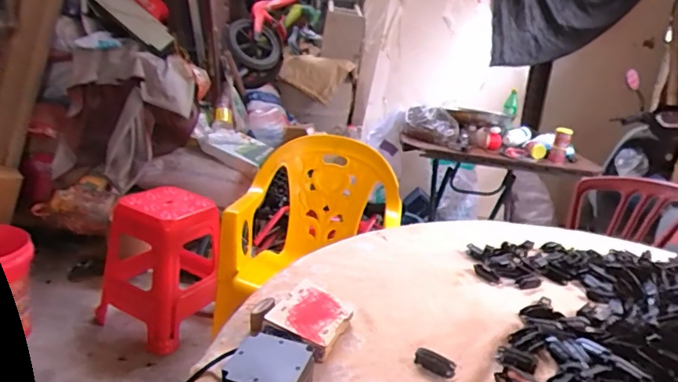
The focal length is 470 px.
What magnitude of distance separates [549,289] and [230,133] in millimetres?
2050

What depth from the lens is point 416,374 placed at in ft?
1.84

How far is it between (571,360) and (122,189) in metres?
2.24

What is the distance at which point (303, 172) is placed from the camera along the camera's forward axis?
5.922 ft

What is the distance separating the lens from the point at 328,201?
1807 mm

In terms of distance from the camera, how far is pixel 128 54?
2.37m

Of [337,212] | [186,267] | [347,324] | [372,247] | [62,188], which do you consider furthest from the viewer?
[62,188]

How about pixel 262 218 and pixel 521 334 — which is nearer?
pixel 521 334

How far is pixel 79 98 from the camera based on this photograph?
7.673ft

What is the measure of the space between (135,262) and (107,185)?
69.7 cm

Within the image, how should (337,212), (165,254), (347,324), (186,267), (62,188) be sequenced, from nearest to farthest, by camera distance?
(347,324) < (165,254) < (337,212) < (186,267) < (62,188)

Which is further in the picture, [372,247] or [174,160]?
[174,160]

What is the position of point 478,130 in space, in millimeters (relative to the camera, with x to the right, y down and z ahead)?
(651, -283, 2201)

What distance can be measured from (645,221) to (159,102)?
83.56 inches

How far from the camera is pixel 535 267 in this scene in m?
0.85

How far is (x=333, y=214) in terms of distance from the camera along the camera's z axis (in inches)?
71.95

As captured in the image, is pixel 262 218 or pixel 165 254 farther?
pixel 262 218

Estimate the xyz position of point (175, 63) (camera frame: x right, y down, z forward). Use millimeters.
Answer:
(-874, -685, 2528)

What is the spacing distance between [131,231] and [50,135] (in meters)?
1.00

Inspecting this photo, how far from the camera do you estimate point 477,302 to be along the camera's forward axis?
0.74m

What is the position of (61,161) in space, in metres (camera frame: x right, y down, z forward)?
(-1.383, -0.146, 2.353)

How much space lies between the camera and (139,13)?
2.57 metres

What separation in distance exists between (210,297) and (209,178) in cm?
76.1
